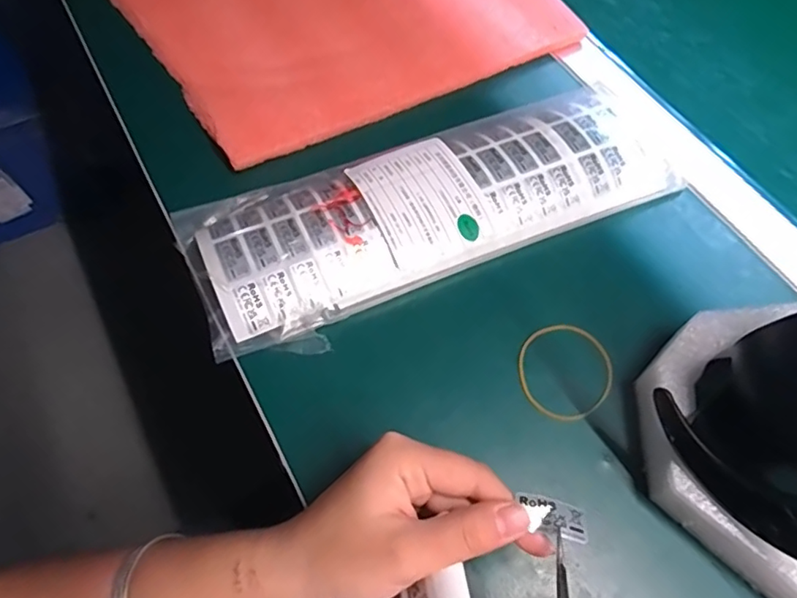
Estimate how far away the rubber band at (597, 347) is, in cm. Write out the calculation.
Opposite edges: (565, 324), (565, 422)
Actual span: about 6.1 cm
Span in pixels = 422 - 324 = 98 px
Focal length: about 560 px
Depth = focal length * actual span / span in pixels = 560 * 6.1 / 98 = 34.9 cm
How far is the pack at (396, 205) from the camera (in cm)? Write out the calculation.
Opposite edges: (199, 294), (662, 153)
Actual span: about 33.4 cm
Span in pixels = sqrt((662 - 199)^2 + (294 - 153)^2) = 484 px
Depth = focal length * actual span / span in pixels = 560 * 33.4 / 484 = 38.6 cm
